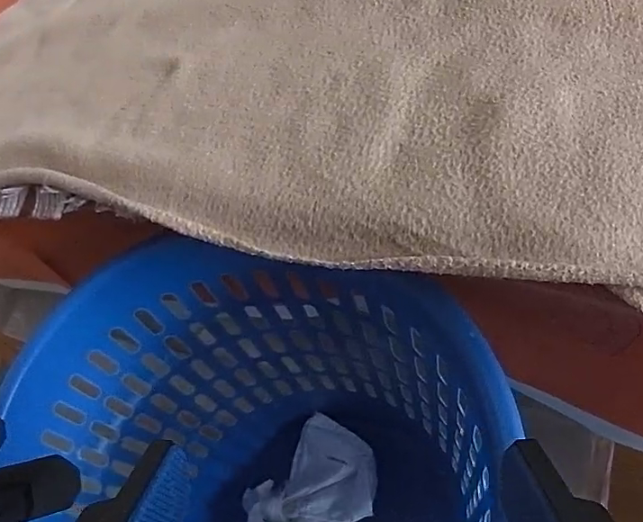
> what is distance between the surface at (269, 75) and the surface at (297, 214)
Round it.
3 in
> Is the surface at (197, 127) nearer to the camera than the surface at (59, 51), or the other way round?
the surface at (197, 127)
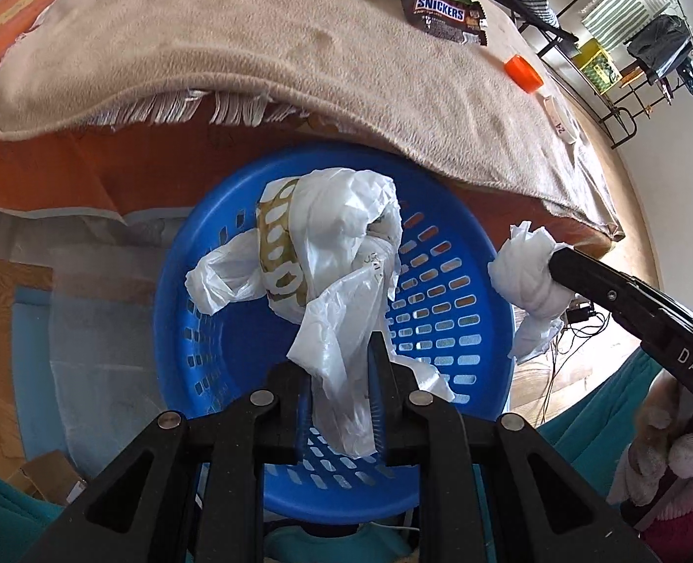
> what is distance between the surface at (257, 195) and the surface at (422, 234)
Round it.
6 in
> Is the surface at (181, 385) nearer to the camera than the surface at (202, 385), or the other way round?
the surface at (181, 385)
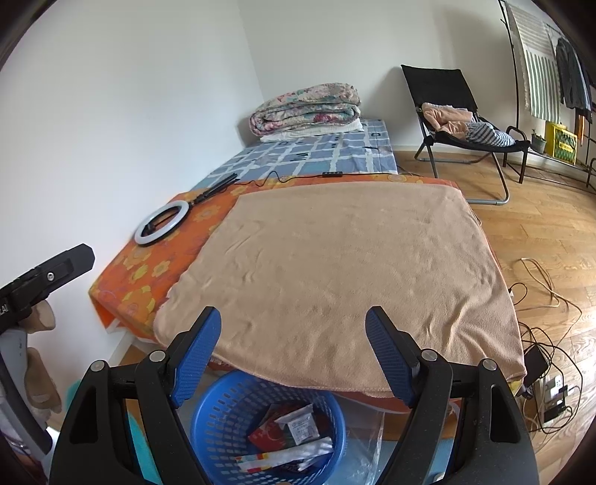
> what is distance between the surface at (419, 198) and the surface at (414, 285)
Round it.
11 in
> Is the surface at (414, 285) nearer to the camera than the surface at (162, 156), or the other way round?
the surface at (414, 285)
